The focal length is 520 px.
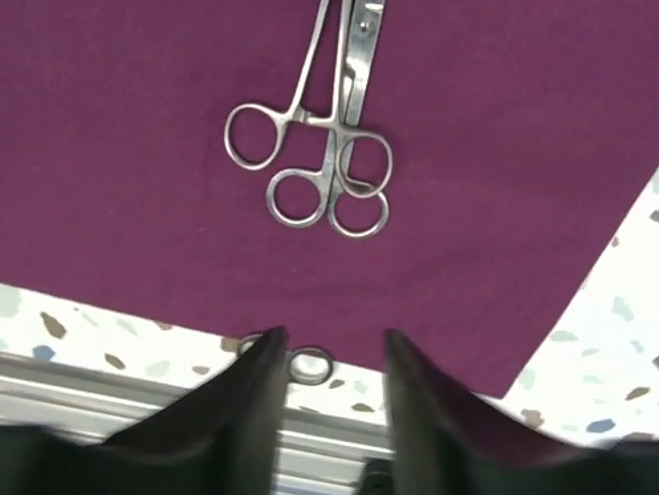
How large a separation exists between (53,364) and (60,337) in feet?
0.097

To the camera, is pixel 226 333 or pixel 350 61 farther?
pixel 226 333

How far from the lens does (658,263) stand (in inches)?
9.33

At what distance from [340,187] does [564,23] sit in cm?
10.4

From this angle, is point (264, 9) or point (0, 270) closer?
point (264, 9)

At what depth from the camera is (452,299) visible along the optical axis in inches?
10.08

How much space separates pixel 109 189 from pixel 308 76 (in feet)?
0.348

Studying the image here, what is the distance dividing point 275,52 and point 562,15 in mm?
104

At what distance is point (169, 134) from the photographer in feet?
0.729

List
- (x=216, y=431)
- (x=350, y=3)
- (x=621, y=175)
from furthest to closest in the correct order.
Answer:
(x=621, y=175)
(x=350, y=3)
(x=216, y=431)

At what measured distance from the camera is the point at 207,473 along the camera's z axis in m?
0.066

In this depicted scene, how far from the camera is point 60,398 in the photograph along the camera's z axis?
0.325 meters

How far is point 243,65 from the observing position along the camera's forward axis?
0.204 metres

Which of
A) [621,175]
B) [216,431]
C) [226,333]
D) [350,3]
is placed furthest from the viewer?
[226,333]

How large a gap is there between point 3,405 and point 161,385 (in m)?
0.113

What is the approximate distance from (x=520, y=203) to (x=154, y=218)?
6.51 inches

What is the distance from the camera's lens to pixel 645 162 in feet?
0.691

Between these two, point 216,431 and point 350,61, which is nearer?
point 216,431

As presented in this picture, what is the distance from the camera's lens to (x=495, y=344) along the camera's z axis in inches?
10.62

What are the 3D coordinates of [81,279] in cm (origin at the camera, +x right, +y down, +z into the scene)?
(-12.8, 1.7, 26.9)

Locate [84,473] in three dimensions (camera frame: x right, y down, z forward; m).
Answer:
(-0.020, 0.018, 0.041)

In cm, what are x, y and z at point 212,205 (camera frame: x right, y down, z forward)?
(-5.3, -1.9, 23.9)

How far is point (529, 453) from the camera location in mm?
40
